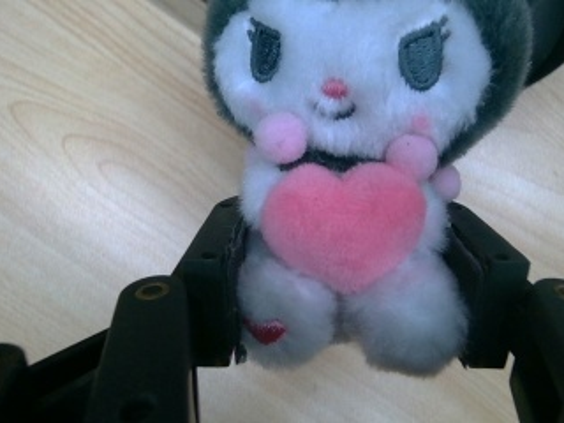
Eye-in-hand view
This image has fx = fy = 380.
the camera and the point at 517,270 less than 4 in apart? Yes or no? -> yes
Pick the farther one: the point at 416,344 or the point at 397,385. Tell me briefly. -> The point at 397,385, it's more distant.
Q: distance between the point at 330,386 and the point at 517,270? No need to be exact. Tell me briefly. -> Roughly 5 in in a straight line.
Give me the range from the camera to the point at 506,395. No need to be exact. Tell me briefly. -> 7 in.
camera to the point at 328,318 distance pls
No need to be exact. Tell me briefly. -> I'd say 3 in.
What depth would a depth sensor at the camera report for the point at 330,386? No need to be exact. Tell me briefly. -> That's 7 in.
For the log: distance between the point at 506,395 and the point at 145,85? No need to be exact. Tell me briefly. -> I'd say 9 in.
